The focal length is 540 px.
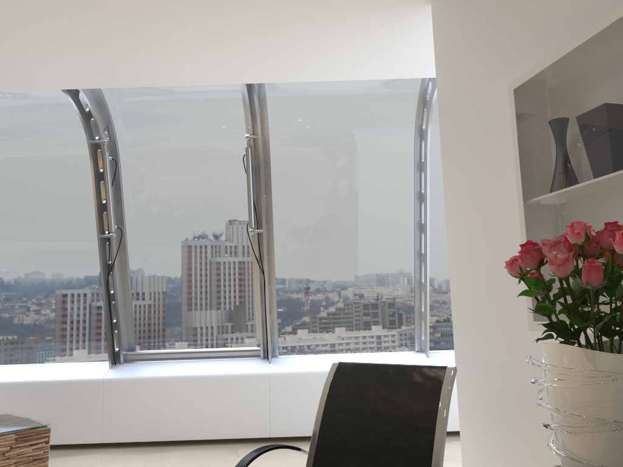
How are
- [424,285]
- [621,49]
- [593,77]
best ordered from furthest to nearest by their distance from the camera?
[424,285] → [593,77] → [621,49]

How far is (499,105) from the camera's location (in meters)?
2.40

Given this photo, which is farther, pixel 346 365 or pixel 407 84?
pixel 407 84

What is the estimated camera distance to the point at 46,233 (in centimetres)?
533

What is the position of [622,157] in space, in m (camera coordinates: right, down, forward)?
(0.87, -0.21, 1.51)

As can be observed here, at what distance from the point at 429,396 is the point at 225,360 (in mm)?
3399

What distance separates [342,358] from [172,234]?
6.82ft

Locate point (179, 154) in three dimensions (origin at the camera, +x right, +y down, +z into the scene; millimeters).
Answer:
(-1276, -769, 5226)

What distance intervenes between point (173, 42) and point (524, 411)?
285cm

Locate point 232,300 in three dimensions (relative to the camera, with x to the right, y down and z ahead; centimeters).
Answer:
(-80, 67, 545)

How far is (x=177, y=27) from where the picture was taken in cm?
322

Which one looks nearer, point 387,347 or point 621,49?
point 621,49

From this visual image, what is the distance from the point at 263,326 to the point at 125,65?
282 cm

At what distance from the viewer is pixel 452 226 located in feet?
9.27

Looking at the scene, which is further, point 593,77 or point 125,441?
point 125,441

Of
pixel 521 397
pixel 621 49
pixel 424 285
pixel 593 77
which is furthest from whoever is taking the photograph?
pixel 424 285

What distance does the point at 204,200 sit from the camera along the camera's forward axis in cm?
530

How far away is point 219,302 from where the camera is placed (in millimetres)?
5455

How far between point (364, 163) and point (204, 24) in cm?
243

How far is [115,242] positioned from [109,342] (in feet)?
3.16

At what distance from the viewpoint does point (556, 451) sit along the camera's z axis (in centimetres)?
117

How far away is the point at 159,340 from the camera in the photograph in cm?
551

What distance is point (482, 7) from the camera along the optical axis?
2.54 metres
